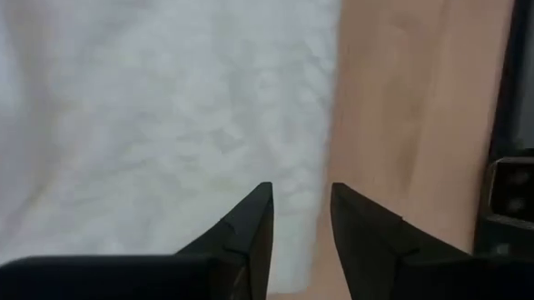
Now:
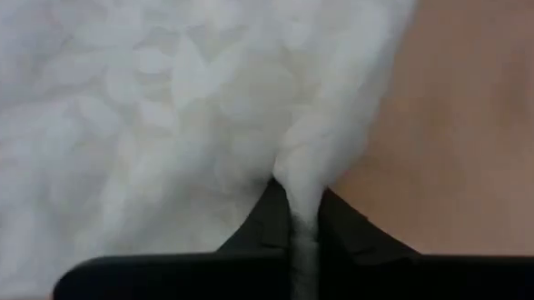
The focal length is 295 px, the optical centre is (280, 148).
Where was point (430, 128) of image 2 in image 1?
[351, 186]
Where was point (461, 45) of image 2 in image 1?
[370, 136]
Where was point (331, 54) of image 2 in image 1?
[293, 139]
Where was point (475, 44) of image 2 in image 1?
[378, 136]
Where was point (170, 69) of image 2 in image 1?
[192, 143]
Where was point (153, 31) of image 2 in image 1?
[183, 119]
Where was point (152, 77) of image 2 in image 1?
[180, 148]
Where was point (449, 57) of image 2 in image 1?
[363, 143]
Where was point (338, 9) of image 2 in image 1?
[298, 112]
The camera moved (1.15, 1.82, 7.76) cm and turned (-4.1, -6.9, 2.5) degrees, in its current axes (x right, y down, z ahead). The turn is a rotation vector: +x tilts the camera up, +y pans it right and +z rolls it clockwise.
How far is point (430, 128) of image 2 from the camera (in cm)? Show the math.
In image 1: (351, 186)
Lens distortion: small
Corrected for the turn = (351, 186) rotated by (4.1, 6.9, -2.5) degrees = (391, 162)
Parallax in x = 391 - 430 = -39 px
Pixels from centre = 391 - 280 = 111 px
Depth = (focal length * move right - pixels from centre * move ahead) / parallax = (295 * 1.15 - 111 * 7.76) / (-39) = (339.25 - 861.36) / (-39) = -522.11 / (-39) = 13.4 cm
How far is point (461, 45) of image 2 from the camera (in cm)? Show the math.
In image 1: (370, 136)
Lens distortion: small
Corrected for the turn = (370, 136) rotated by (4.1, 6.9, -2.5) degrees = (410, 109)
Parallax in y = 109 - 45 = 64 px
Pixels from centre = 109 - 148 = -39 px
Depth = (focal length * move down - pixels from centre * move ahead) / parallax = (295 * 1.82 - (-39) * 7.76) / 64 = (536.9 - (-302.64)) / 64 = 839.54 / 64 = 13.1 cm
